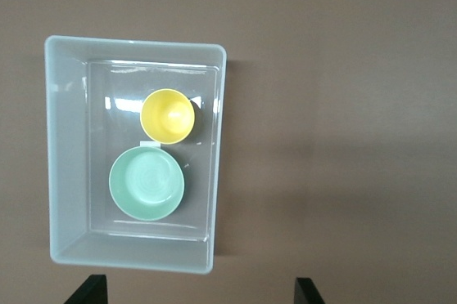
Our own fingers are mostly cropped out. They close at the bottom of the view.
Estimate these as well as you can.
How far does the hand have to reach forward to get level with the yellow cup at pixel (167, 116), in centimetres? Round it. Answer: 37 centimetres from the fingertips.
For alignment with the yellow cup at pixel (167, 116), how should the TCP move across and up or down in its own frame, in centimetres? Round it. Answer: It's 8 centimetres left and 13 centimetres up.
